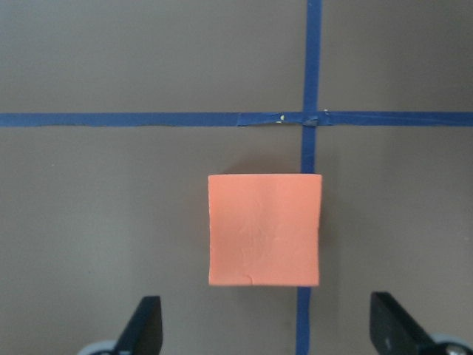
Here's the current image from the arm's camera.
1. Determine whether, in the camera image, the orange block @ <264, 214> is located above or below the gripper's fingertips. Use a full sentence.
The orange block @ <264, 214> appears above the gripper's fingertips in the camera image.
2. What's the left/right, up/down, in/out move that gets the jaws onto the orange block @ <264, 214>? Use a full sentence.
The gripper-frame move from the fingertips to the orange block @ <264, 214> is 0.2 centimetres right, 3.6 centimetres up and 2.4 centimetres forward.
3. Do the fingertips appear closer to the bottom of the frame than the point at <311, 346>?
No.
